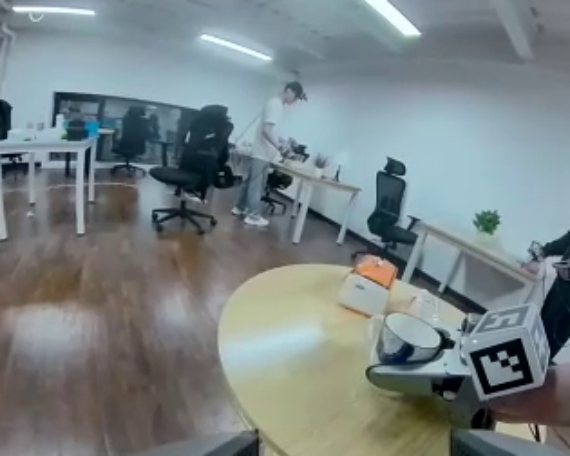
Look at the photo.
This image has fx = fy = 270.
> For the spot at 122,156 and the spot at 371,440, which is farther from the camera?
spot at 122,156
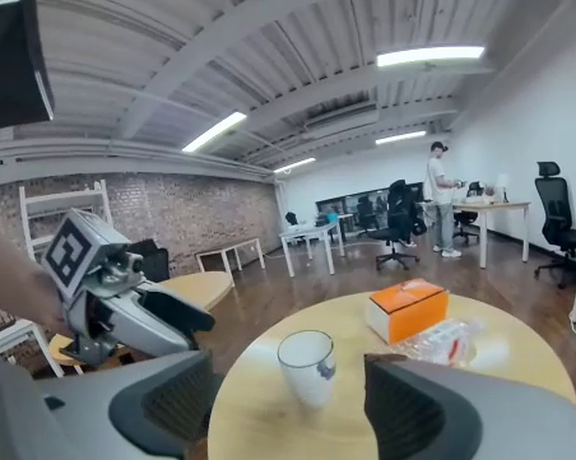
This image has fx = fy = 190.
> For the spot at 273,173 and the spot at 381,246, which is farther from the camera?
spot at 273,173
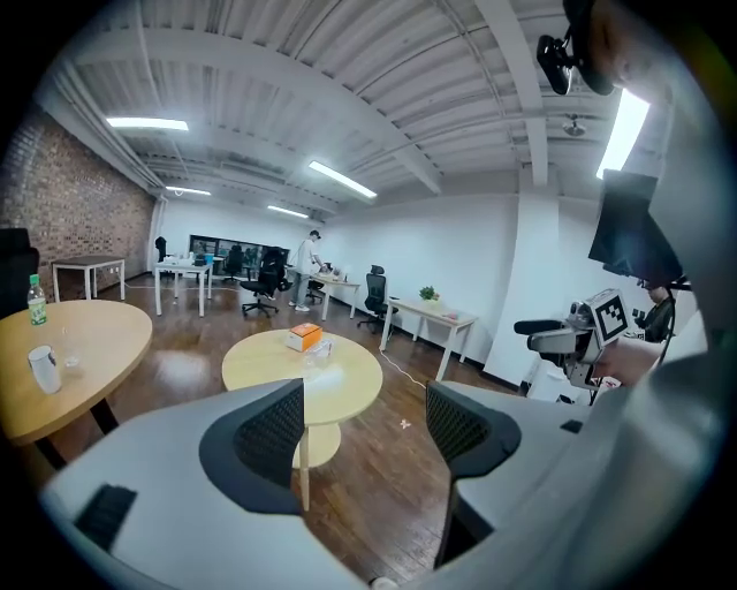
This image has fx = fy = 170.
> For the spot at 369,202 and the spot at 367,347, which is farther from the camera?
spot at 369,202
